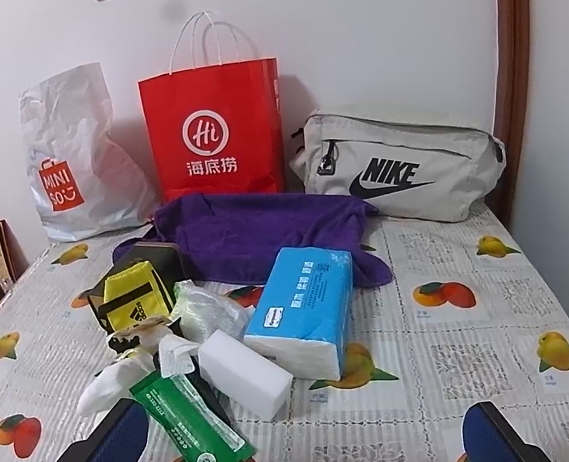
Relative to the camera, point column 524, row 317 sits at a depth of 382 millimeters.
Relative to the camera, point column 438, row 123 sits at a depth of 585 millimeters.
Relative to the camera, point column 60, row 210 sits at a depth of 616 millimeters.
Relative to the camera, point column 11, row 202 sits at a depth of 813 millimeters.
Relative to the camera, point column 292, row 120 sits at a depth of 746 millimeters.
